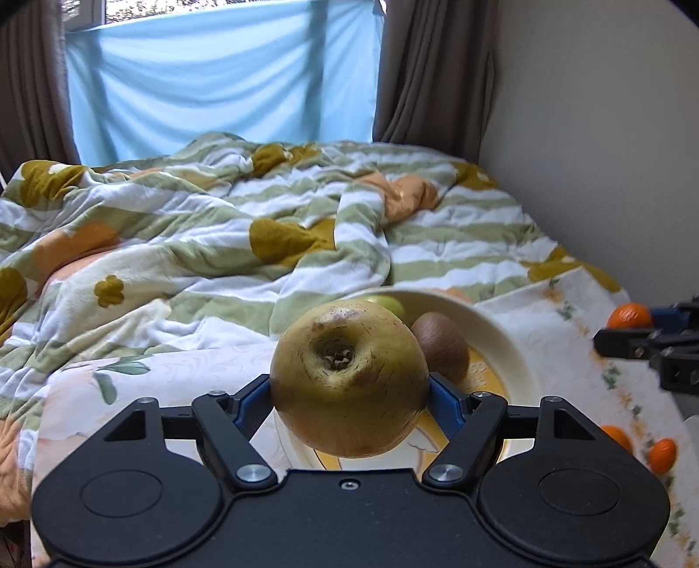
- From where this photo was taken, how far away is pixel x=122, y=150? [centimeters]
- about 102.0 cm
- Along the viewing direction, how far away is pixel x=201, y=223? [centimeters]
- about 63.5 cm
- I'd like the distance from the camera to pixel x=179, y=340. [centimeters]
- about 46.7 cm
